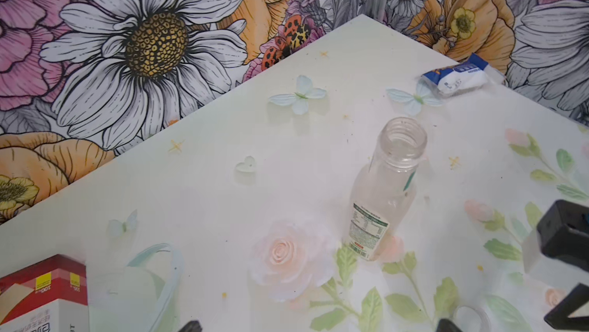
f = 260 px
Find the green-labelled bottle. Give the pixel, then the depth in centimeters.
<385, 188>, 24.7 centimetres
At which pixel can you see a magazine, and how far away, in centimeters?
I don't see any magazine in this image.
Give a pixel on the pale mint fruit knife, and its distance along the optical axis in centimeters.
I can't tell, because I don't see any pale mint fruit knife.
